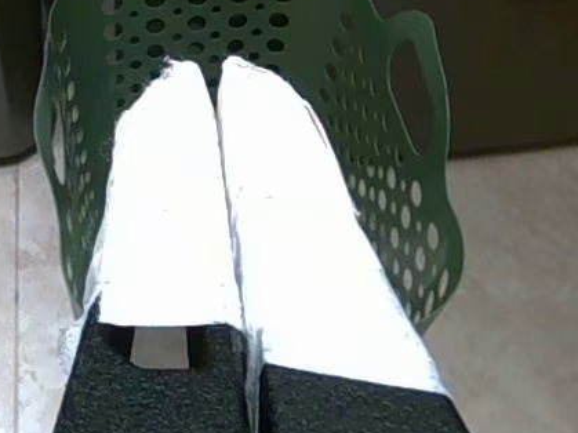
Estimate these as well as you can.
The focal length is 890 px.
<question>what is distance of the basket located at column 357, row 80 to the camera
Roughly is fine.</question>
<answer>Roughly 0.81 meters</answer>
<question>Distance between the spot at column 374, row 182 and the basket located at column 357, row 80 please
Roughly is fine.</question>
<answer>Roughly 0.09 meters</answer>
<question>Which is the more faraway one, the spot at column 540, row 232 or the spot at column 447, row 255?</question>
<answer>The spot at column 540, row 232</answer>
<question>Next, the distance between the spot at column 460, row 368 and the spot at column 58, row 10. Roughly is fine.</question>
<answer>Roughly 0.52 meters</answer>
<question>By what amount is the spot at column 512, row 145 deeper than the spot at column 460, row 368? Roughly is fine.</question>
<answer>Roughly 0.18 meters</answer>
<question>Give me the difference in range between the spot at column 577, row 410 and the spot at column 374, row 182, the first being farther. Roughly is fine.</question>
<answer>Roughly 0.15 meters</answer>
